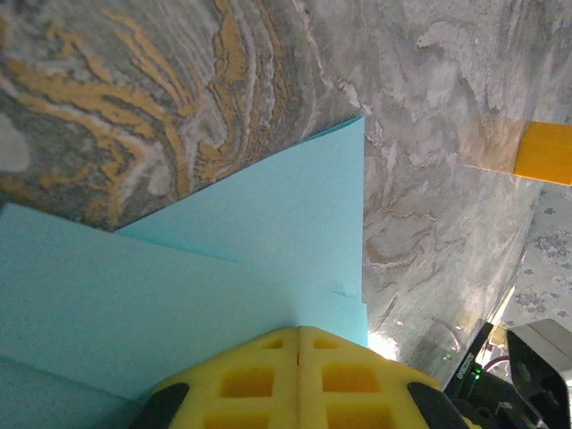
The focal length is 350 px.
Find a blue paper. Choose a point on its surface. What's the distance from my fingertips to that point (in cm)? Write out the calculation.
Where the fingertips would meet: at (295, 346), depth ≈ 9.3 cm
Blue paper: at (112, 313), depth ≈ 5.4 cm
Forward = object depth − fingertip depth = 5.4 − 9.3 = -3.9 cm
Right of the fingertips ≈ -2.9 cm
Down from the fingertips ≈ -2.0 cm
Total distance = √(forward² + right² + down²) = √((-3.9)² + (-2.9)² + (-2.0)²) = 5.3 cm
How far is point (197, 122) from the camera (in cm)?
5.4
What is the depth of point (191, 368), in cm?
6.8
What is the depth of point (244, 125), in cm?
6.2
